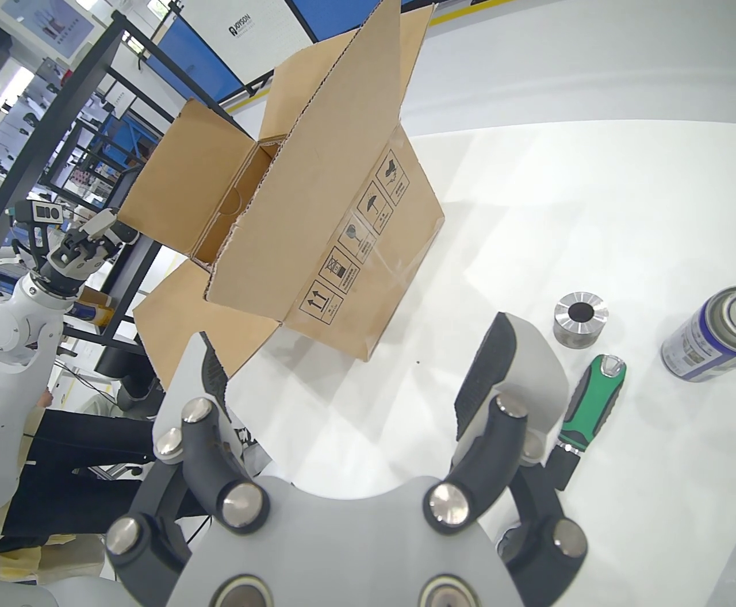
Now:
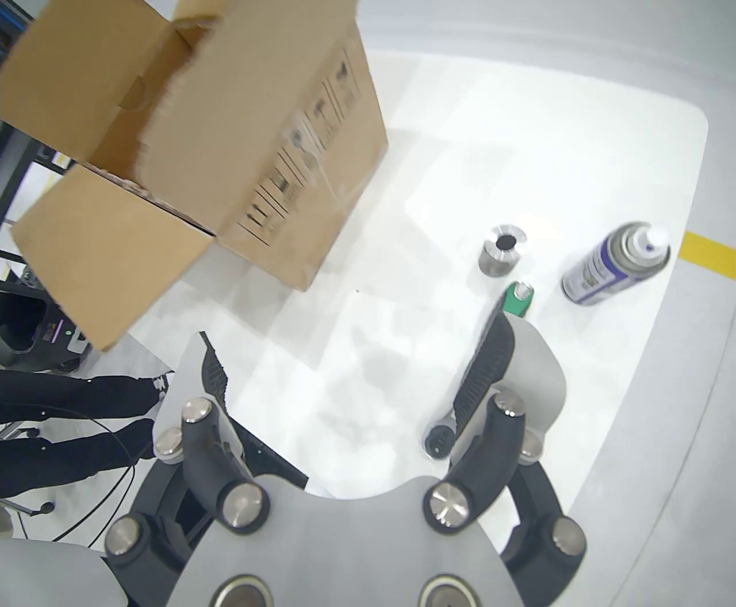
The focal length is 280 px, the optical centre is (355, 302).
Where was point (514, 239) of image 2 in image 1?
[591, 308]
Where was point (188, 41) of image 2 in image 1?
[271, 156]
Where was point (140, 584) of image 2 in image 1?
on the gripper
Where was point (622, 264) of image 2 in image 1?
[726, 339]
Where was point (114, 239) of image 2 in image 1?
[207, 325]
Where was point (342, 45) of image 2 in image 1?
[387, 146]
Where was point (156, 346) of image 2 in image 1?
[238, 411]
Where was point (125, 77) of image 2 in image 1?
[224, 188]
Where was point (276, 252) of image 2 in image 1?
[337, 329]
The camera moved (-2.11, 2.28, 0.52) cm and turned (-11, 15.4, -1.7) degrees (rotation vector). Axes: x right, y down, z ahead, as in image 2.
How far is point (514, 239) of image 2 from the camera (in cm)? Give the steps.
Match in image 1: (591, 308)
Lens distortion: too large to triangulate
Depth by eye ≈ 26.1 cm
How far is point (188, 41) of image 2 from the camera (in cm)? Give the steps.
Match in image 1: (271, 156)
Lens distortion: too large to triangulate
Depth by eye ≈ 36.1 cm
